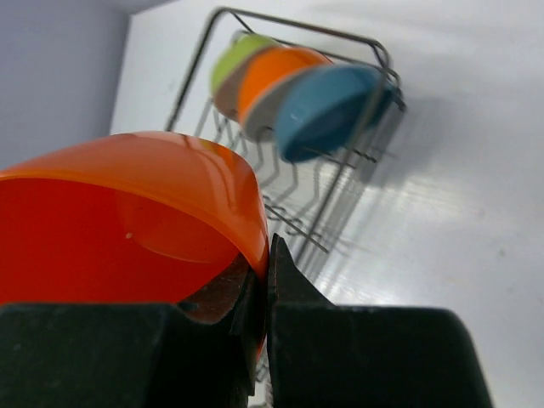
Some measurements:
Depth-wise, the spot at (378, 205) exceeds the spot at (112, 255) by 174 mm.
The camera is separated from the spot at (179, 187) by 106 mm.
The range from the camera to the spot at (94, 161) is 104 mm.
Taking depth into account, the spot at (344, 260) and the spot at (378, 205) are 72 mm apart.
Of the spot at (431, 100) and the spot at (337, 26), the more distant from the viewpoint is the spot at (337, 26).
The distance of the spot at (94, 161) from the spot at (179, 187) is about 28 mm.
